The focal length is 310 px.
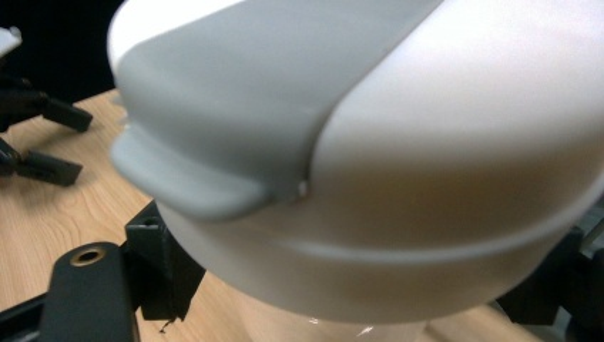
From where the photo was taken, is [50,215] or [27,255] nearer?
[27,255]

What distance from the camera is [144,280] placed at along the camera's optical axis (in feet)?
0.242

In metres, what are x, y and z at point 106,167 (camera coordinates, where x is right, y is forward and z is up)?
(-0.191, 0.301, 0.003)

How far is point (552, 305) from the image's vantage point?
0.238 feet

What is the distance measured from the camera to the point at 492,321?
0.585 feet

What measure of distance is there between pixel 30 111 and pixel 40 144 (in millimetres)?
45

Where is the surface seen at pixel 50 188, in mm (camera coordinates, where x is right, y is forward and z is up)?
(-231, 282, -17)

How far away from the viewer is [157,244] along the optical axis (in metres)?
0.072

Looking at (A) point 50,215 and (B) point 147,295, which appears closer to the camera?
(B) point 147,295

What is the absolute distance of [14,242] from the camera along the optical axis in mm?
238

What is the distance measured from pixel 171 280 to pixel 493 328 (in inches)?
7.30

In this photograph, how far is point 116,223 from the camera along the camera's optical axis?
24.8 cm

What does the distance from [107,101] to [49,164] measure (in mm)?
172

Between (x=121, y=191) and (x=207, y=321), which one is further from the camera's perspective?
(x=121, y=191)

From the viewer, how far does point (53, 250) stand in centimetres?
23.2

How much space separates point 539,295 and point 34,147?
0.434m

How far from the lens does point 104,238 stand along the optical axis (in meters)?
0.237
